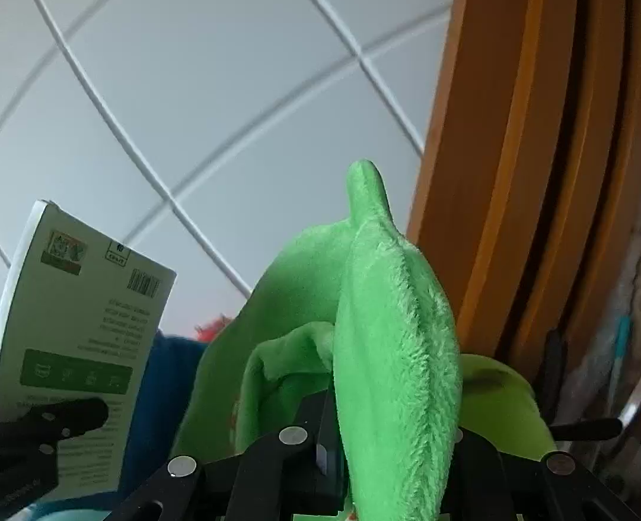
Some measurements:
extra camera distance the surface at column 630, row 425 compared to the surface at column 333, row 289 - 25.3 inches
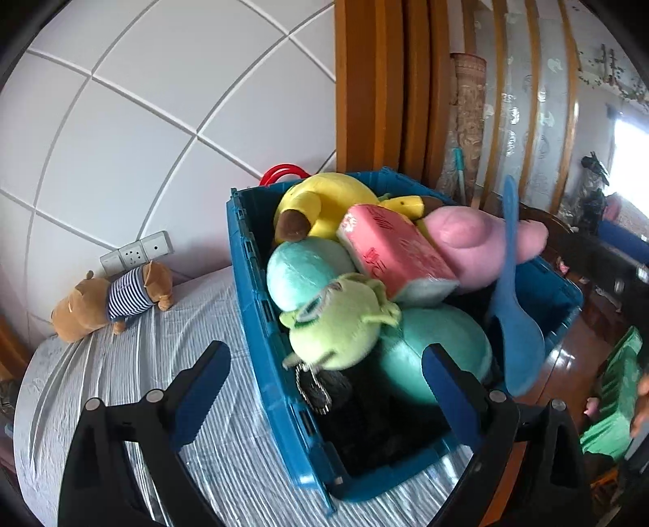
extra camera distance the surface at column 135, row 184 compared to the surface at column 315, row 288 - 12.5 inches
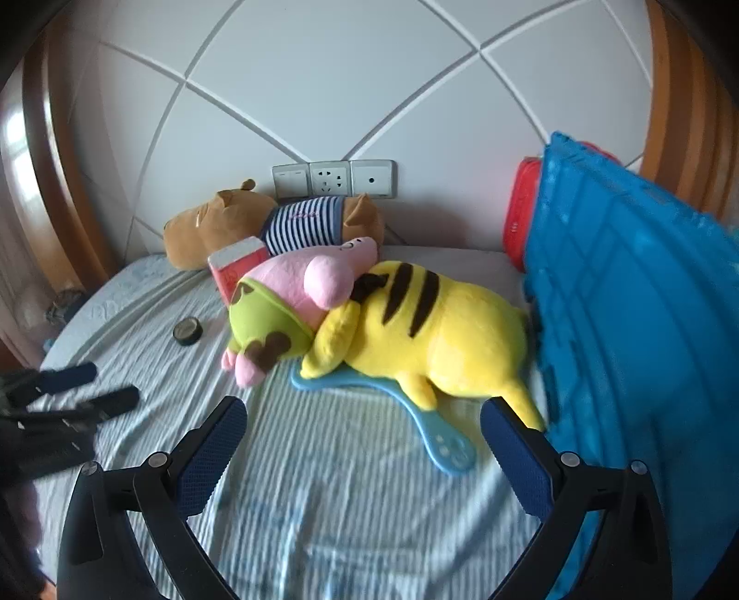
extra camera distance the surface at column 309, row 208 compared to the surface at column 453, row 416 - 6.1 inches
